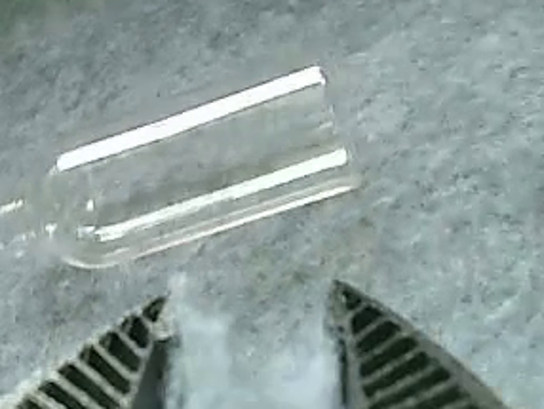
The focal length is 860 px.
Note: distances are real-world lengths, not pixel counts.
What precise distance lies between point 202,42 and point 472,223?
0.122 metres

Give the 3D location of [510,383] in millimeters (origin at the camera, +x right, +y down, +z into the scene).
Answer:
(58, 44, 217)

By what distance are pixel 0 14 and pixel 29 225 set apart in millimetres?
111

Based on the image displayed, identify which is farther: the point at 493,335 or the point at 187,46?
the point at 187,46

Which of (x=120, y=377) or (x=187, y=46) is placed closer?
(x=120, y=377)

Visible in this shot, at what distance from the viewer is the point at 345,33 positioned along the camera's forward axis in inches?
11.38

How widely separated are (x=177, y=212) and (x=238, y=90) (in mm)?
49

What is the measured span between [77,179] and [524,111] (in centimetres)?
14.6

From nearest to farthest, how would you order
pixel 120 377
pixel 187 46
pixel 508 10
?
pixel 120 377 → pixel 508 10 → pixel 187 46

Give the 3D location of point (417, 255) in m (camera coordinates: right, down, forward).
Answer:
(0.040, 0.014, 0.240)

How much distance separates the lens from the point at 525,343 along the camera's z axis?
0.722 ft

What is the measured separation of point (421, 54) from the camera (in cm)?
27.5

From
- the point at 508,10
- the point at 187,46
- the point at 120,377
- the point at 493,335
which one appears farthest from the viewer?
the point at 187,46

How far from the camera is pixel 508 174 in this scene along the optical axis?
0.804ft

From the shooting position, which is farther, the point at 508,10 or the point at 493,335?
the point at 508,10

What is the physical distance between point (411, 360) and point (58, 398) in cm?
4.6

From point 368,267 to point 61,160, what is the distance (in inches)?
4.66

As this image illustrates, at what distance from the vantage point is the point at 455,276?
0.768 ft

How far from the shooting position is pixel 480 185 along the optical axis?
0.246 metres

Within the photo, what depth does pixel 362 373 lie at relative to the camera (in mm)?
112

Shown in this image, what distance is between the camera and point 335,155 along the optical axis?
265mm

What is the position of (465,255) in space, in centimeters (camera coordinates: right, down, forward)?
(5.2, 1.4, 23.6)

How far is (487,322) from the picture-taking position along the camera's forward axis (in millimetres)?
225
